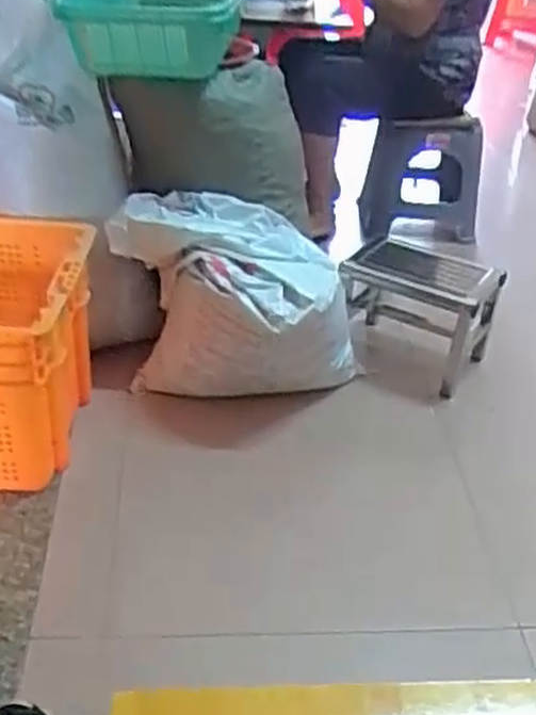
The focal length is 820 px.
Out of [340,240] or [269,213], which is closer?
[269,213]

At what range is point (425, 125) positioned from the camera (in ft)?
8.082

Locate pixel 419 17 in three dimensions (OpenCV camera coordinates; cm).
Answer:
(37.8, -83.0, 214.6)

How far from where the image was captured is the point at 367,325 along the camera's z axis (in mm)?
2011

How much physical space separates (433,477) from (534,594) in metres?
0.292

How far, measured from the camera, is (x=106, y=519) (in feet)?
5.446

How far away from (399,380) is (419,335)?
6.71 inches

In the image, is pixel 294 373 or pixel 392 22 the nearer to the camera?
pixel 294 373

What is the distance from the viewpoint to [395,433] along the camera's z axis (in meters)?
1.596

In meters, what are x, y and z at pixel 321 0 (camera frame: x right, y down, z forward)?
(0.134, -0.858, 2.132)

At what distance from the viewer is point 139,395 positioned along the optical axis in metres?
1.685

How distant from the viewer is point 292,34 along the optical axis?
7.271ft

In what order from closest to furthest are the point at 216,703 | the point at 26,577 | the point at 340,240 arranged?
the point at 216,703 < the point at 26,577 < the point at 340,240

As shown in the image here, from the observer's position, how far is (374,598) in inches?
61.89

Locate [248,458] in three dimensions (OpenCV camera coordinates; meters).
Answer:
(-0.038, 0.203, 1.618)

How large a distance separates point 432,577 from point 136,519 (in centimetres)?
60.7

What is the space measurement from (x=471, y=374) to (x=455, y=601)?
22.47 inches

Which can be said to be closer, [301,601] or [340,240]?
[301,601]

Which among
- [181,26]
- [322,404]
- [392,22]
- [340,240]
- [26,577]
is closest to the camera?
[26,577]

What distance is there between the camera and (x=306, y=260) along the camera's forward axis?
1603mm

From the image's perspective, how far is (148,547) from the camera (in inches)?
64.65

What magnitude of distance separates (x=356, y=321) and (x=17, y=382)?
93.2 centimetres

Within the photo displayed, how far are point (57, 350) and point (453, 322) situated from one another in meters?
0.839
